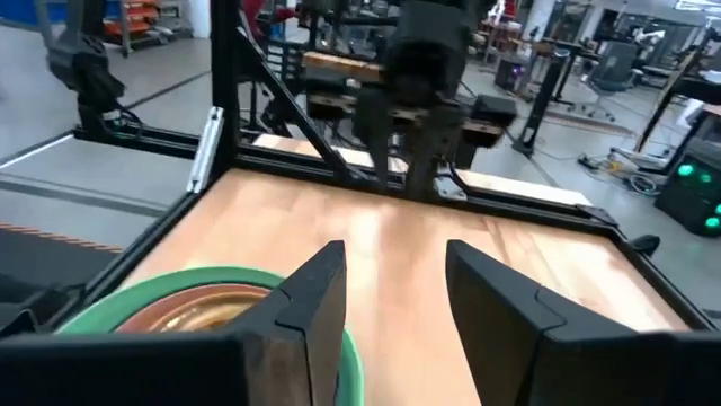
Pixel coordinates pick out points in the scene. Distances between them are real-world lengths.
spatial distance the spot at (418, 387) to the spot at (297, 203): 34.3 cm.
the spot at (418, 387)/the spot at (347, 315) farther from lens: The spot at (347, 315).
nearer item, the spot at (595, 165) vs the spot at (275, 316): The spot at (275, 316).
